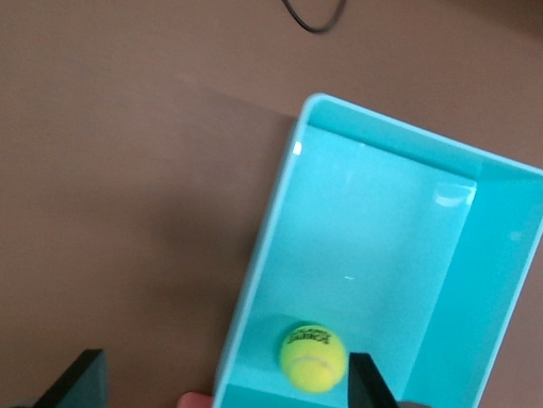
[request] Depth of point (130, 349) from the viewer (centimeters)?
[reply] roughly 43.7cm
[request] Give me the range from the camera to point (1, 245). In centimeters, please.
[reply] roughly 40.7cm
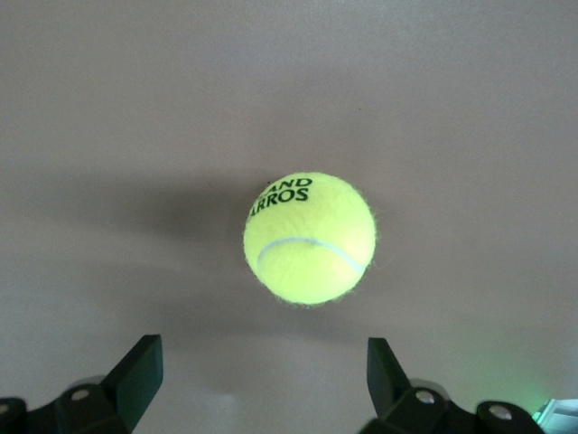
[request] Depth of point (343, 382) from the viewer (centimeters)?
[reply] roughly 26.0cm
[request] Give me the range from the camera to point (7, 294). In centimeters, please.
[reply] roughly 23.1cm
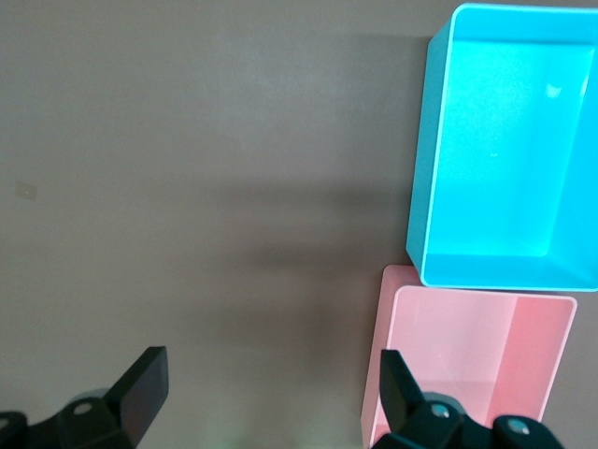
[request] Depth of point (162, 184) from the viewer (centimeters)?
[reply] roughly 52.3cm
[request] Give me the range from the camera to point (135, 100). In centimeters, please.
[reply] roughly 49.3cm
